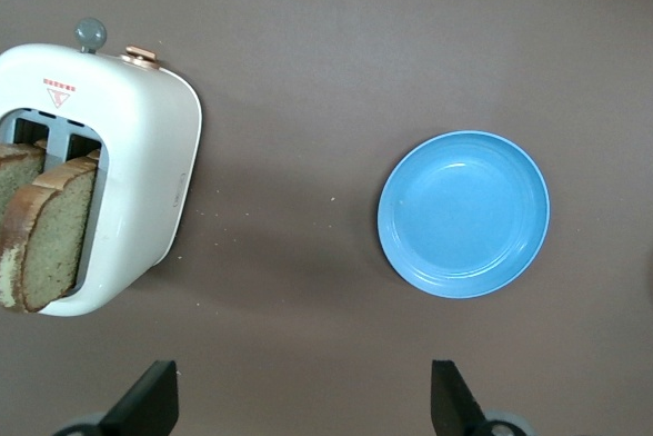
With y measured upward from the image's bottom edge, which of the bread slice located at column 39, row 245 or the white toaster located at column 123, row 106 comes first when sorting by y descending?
The white toaster.
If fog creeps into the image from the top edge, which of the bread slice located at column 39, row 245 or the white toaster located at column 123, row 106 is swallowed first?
The white toaster.
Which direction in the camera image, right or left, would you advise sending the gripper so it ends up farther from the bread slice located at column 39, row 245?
Right.
